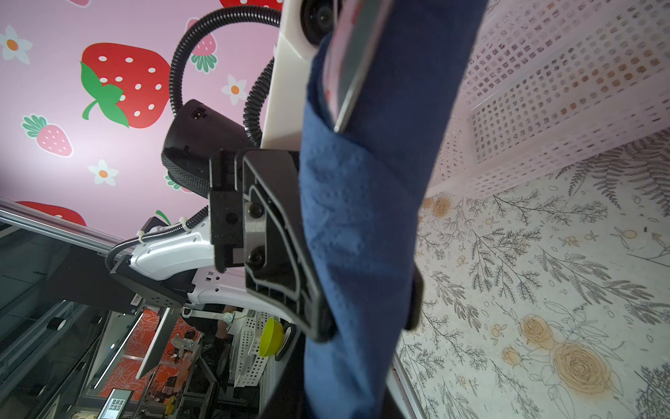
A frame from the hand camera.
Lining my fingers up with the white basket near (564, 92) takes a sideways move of 0.327 m to the right.
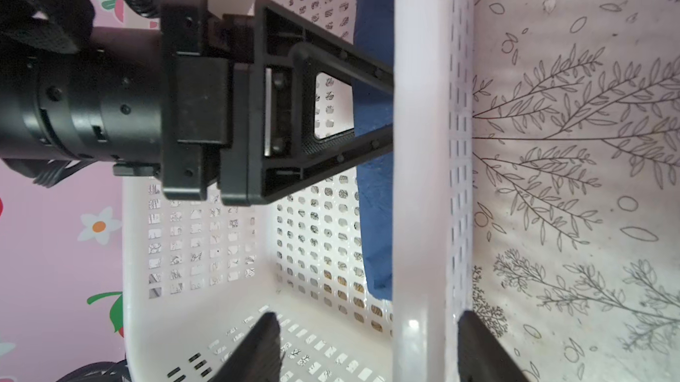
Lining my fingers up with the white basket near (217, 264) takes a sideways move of 0.123 m to the left.
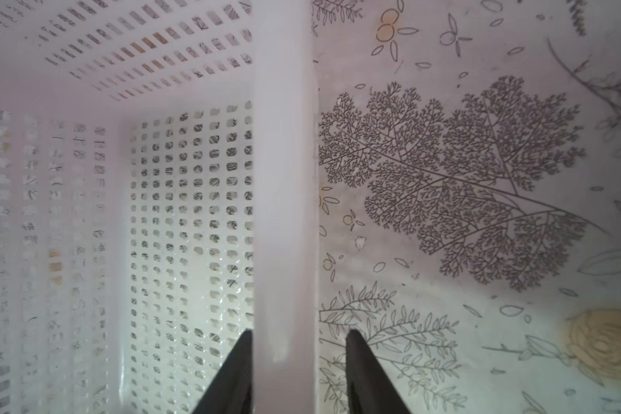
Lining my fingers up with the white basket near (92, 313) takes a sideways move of 0.158 m to the left.
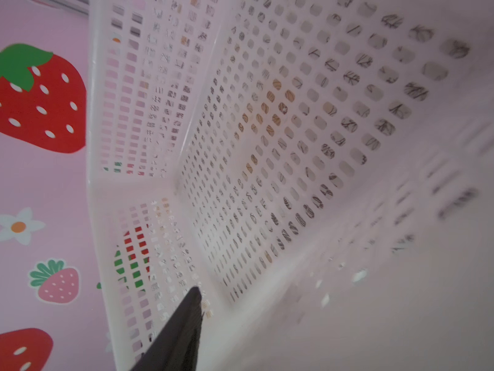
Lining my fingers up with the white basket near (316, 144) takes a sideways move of 0.050 m to the right.
